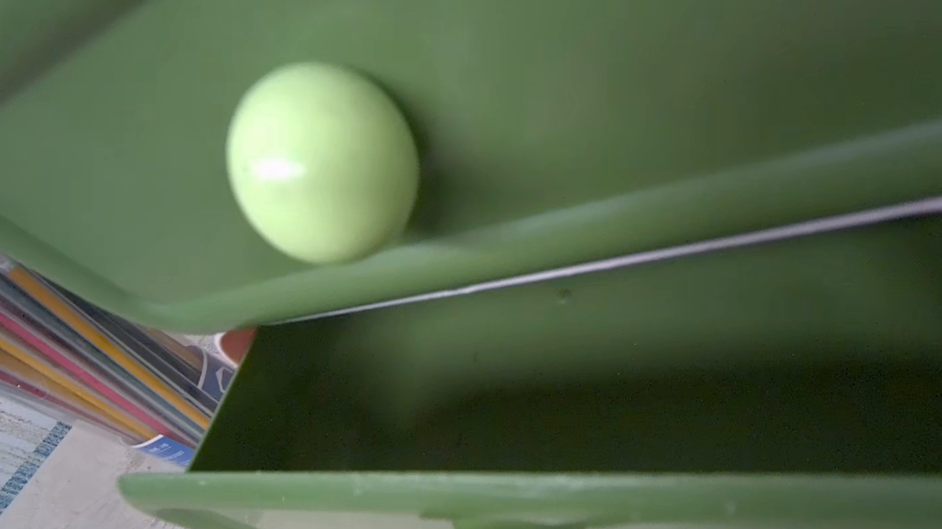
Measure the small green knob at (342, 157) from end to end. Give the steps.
Actual size ≈ 2.3 cm
Endpoints: (230, 181), (413, 143)
Apparent size = √((413 − 230)² + (181 − 143)²) = 187 px
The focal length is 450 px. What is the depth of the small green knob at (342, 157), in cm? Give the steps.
Distance from the camera = focal length × actual size ÷ apparent size = 450 × 2.3 ÷ 187 = 5.5 cm
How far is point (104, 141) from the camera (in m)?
0.071
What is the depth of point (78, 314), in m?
0.228
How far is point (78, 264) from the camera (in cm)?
10.2
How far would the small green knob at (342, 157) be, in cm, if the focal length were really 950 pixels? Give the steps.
Distance from the camera = focal length × actual size ÷ apparent size = 950 × 2.3 ÷ 187 = 11.7 cm
